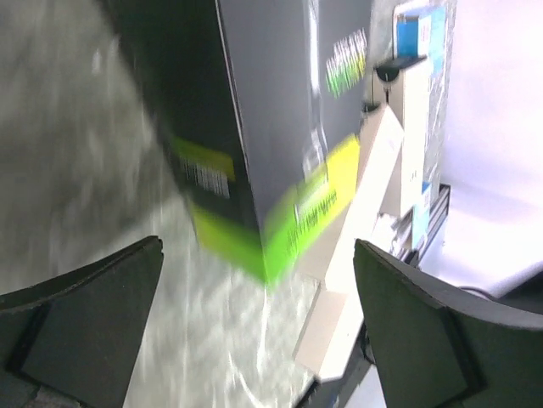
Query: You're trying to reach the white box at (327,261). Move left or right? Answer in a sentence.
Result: The white box at (327,261) lies to the gripper's right.
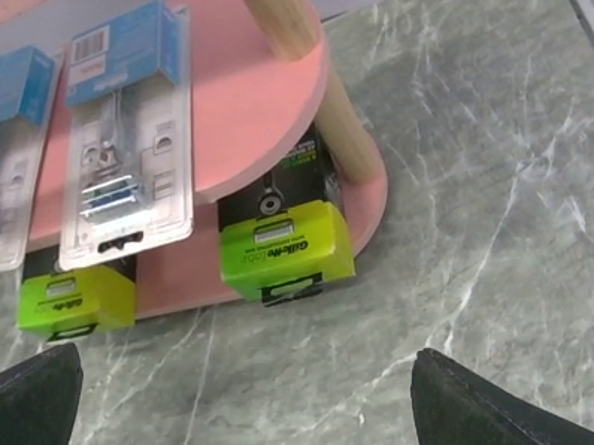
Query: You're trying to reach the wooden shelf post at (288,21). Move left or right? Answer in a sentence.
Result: The wooden shelf post at (288,21) lies to the gripper's right.
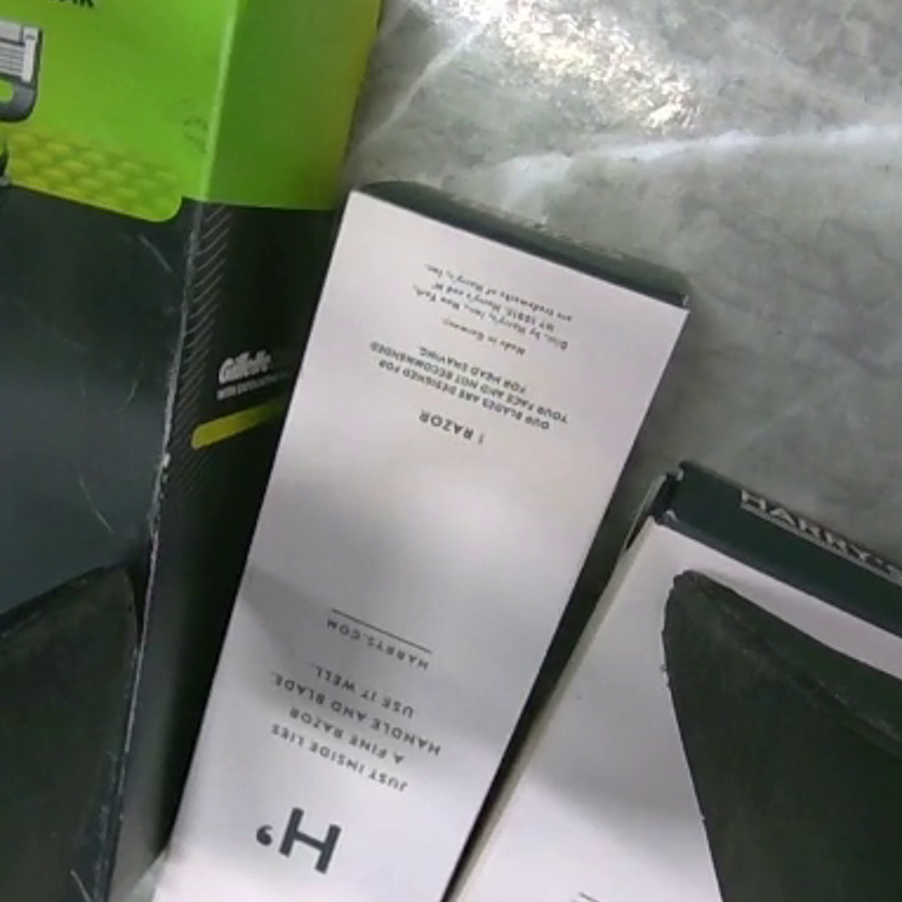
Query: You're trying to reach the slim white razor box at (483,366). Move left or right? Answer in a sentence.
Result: The slim white razor box at (483,366) lies to the gripper's right.
